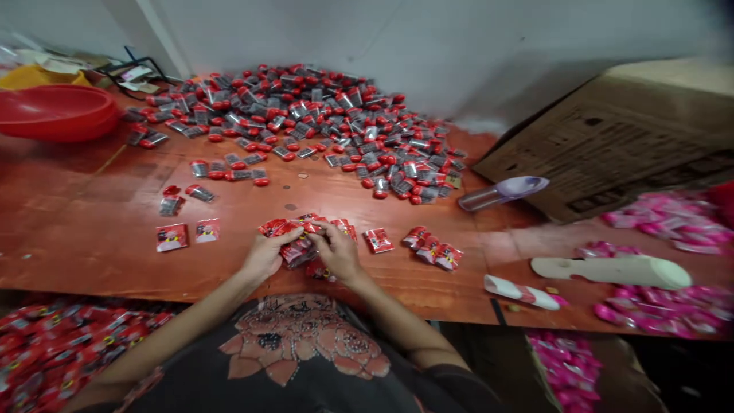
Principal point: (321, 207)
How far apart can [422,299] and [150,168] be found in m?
0.796

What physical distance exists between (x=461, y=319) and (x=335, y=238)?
15.77 inches

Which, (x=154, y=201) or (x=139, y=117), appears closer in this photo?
(x=154, y=201)

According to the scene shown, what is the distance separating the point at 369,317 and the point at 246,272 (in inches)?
9.70

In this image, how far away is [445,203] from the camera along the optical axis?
1.771 ft

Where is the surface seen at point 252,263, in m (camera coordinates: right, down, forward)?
(-0.103, 0.112, 0.269)

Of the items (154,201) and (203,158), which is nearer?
(154,201)

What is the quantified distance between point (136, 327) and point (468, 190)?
3.406 feet

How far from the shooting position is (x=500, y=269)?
0.477m

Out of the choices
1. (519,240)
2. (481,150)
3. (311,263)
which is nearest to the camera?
(311,263)

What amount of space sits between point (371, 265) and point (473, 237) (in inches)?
12.77

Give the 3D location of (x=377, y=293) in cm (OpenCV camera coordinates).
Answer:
(9.0, 18.3, 28.6)

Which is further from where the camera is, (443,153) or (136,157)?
(443,153)

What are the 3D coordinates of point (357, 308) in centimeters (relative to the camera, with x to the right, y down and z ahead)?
(6.9, 25.8, 34.6)

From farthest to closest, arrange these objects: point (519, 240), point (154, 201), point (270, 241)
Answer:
point (519, 240) → point (154, 201) → point (270, 241)

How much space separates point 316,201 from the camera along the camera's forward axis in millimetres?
481

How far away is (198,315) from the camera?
246 mm

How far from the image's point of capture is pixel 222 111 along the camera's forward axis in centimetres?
56.5

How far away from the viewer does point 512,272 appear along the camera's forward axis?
0.481 meters

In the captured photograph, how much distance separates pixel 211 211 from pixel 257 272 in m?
0.271

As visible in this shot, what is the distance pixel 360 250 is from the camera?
1.442 feet

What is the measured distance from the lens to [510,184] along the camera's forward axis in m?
0.436

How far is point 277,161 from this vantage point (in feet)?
1.725
